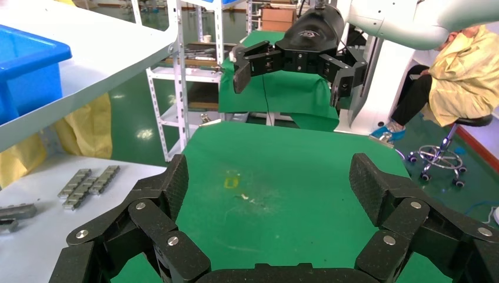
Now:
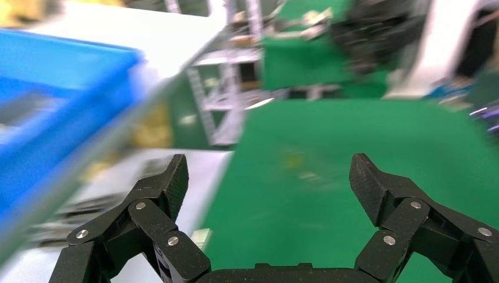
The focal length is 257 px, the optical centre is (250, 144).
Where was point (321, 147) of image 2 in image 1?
[264, 171]
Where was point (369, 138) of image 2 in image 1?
[310, 166]
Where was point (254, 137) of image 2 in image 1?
[199, 154]
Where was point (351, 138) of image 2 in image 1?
[293, 164]
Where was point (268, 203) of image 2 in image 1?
[200, 223]
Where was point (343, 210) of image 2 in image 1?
[275, 234]
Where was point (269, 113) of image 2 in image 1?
[218, 133]
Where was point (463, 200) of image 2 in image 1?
hidden
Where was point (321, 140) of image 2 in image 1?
[265, 164]
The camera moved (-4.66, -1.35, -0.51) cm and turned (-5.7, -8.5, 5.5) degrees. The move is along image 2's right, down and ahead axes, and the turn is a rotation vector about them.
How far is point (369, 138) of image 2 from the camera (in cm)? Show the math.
Same point in image 1: (310, 166)
Lens distortion: small
Corrected for the turn = (310, 166) rotated by (5.7, 8.5, -5.5) degrees = (352, 133)
Shift in x = 352 - 369 = -17 px
Pixels from centre = 352 - 250 = 102 px
Depth = (focal length * move right - pixels from centre * move ahead) / shift = (257 * (-4.66) - 102 * (-0.51)) / (-17) = (-1197.62 - (-52.02)) / (-17) = -1145.6 / (-17) = 67.4 cm
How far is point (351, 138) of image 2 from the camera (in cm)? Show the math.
Same point in image 1: (293, 164)
Lens distortion: small
Corrected for the turn = (293, 164) rotated by (5.7, 8.5, -5.5) degrees = (334, 132)
Shift in x = 334 - 351 = -17 px
Pixels from centre = 334 - 250 = 84 px
Depth = (focal length * move right - pixels from centre * move ahead) / shift = (257 * (-4.66) - 84 * (-0.51)) / (-17) = (-1197.62 - (-42.84)) / (-17) = -1154.78 / (-17) = 67.9 cm
